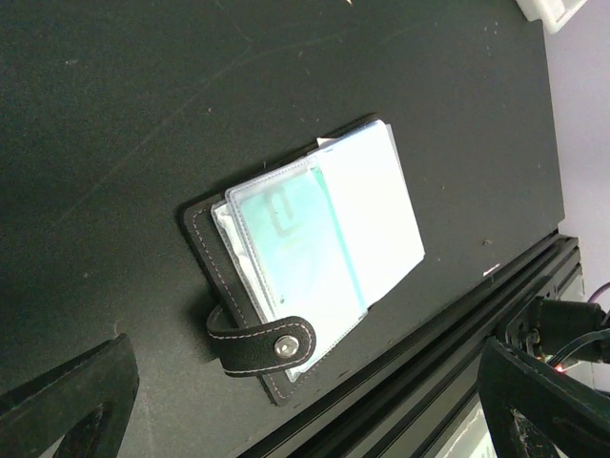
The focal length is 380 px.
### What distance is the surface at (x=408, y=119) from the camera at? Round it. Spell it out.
Eleven inches.

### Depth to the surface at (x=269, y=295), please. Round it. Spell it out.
Seven inches.

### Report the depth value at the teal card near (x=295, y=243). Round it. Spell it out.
Seven inches.

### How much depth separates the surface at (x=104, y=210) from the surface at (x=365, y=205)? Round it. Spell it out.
Three inches.

